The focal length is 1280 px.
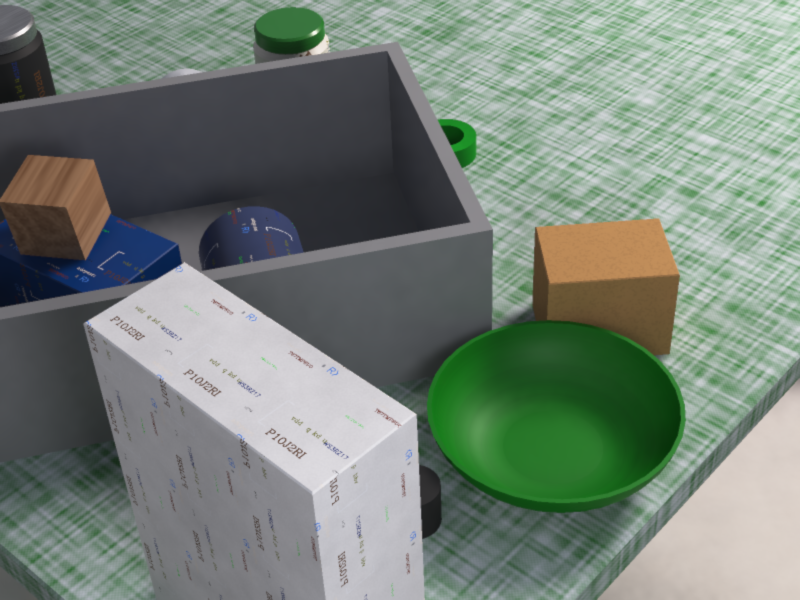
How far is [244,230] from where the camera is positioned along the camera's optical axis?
2.995 ft

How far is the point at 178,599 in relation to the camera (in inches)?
28.63

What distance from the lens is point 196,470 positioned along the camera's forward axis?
0.608m

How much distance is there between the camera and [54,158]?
91.1 centimetres

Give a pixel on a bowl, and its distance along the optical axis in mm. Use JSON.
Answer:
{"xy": [556, 415], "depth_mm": 864}

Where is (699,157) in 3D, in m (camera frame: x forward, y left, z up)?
(1.097, -0.256, 0.122)

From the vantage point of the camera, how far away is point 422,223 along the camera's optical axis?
3.301ft

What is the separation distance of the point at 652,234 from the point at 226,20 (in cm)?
60.2

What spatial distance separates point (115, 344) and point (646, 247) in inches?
16.53

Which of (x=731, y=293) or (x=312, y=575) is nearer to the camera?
(x=312, y=575)

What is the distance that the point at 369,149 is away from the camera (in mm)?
1072

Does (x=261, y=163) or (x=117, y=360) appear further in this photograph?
(x=261, y=163)

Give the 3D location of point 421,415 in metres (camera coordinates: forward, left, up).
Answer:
(0.875, -0.015, -0.079)

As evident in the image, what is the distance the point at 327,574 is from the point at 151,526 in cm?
16.7

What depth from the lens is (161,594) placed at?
29.34 inches

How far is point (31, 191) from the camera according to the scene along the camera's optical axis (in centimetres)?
88.7

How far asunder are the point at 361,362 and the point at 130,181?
0.929 ft
